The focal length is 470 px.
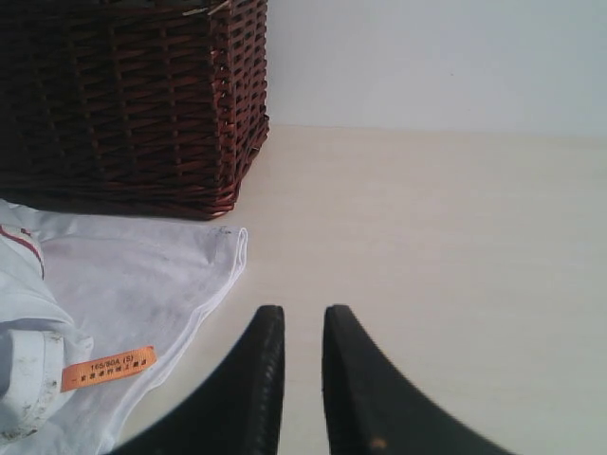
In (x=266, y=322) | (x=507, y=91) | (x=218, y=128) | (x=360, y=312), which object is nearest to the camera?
(x=266, y=322)

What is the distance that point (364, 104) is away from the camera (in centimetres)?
64.9

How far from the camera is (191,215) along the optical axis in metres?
0.476

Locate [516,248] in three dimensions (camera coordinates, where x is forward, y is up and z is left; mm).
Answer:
(432, -36, -196)

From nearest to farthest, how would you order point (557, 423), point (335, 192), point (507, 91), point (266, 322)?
1. point (266, 322)
2. point (557, 423)
3. point (335, 192)
4. point (507, 91)

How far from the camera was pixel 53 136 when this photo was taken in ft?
1.479

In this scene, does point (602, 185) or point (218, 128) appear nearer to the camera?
point (218, 128)

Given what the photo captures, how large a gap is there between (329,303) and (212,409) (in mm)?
307

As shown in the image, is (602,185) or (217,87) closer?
(217,87)

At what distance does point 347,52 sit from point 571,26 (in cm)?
26.5

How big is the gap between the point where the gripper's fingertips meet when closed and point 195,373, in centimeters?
22.5

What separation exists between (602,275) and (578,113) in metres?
0.300

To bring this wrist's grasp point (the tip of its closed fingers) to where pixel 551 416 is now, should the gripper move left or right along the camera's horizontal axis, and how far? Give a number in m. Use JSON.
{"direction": "right", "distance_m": 0.155}

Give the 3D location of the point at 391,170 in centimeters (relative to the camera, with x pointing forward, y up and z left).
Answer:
(55.9, 4.7, -10.6)

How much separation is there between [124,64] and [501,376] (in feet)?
1.237

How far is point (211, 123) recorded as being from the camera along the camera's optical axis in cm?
43.0

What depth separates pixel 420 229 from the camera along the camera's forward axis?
1.502ft

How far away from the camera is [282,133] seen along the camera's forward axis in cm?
65.3

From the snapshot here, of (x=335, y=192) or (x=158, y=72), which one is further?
(x=335, y=192)

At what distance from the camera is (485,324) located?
0.355 metres

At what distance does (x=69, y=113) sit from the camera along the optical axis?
432mm

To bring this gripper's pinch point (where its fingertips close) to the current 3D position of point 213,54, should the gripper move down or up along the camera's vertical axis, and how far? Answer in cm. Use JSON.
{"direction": "up", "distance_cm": 16.3}

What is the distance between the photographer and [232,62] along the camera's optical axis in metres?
0.422

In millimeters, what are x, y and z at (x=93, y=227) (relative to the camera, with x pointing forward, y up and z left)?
(450, -17, 200)

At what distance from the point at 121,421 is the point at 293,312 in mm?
138

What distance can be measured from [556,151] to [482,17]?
0.191 metres

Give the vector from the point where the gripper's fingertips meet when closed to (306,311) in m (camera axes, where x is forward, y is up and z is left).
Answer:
(0.246, -0.048, -0.004)
